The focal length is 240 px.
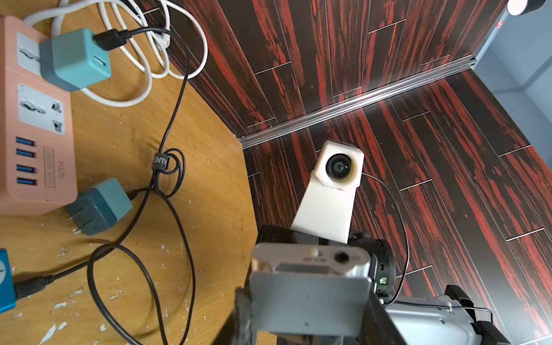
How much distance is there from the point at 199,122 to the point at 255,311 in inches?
22.06

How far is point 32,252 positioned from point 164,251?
153 millimetres

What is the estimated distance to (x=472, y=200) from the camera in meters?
0.674

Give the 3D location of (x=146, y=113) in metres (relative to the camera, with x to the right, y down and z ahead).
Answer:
(-0.210, -0.092, 0.416)

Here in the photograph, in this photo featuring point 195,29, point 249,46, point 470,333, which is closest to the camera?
point 470,333

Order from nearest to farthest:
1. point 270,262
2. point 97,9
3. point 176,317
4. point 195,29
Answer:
point 270,262
point 176,317
point 97,9
point 195,29

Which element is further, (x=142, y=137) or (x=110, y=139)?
(x=142, y=137)

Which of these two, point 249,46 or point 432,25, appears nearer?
point 249,46

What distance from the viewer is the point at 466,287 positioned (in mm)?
610

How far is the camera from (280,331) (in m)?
0.090

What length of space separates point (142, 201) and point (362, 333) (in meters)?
0.340

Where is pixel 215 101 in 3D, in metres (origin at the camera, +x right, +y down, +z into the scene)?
(-0.177, -0.201, 0.734)

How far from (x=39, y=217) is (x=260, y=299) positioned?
0.815ft

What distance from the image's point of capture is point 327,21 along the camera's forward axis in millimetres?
564

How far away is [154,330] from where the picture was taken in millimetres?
308

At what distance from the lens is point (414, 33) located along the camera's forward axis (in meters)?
0.656

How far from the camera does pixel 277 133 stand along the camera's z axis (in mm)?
925

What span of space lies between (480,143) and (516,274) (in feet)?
1.252

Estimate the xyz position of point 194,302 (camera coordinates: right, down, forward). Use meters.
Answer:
(-0.123, 0.188, 0.390)

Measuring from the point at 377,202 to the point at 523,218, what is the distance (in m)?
0.418

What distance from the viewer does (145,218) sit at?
347 mm

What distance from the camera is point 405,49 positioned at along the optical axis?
2.327 feet
